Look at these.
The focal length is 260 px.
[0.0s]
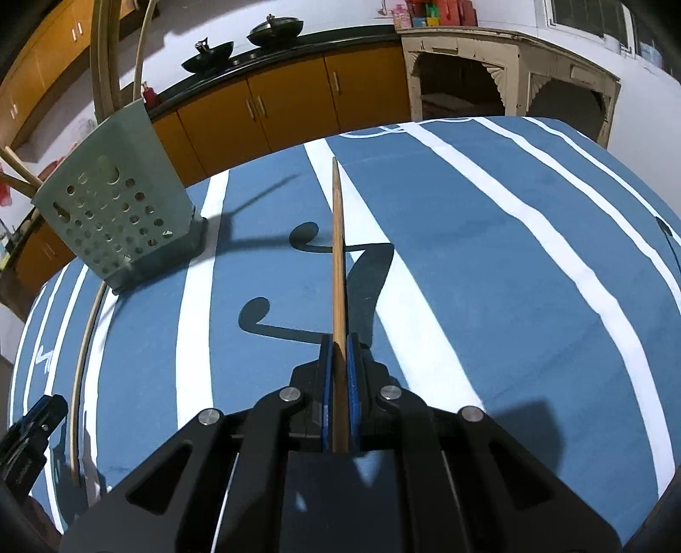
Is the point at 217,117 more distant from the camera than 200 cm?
no
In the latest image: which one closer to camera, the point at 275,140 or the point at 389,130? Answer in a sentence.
Looking at the point at 275,140 and the point at 389,130, the camera sits closer to the point at 389,130.
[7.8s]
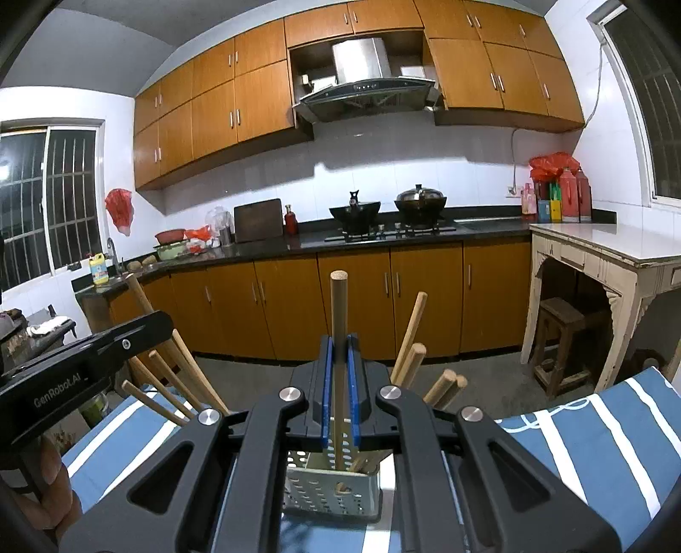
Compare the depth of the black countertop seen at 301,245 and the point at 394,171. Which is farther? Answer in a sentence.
Of the black countertop seen at 301,245 and the point at 394,171, the more distant from the viewpoint is the point at 394,171.
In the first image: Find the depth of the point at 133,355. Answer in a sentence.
In camera coordinates, the point at 133,355 has a depth of 14.9 cm.
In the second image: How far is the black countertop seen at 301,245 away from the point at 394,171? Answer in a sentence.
The vector from the black countertop seen at 301,245 to the point at 394,171 has a length of 84.1 cm.
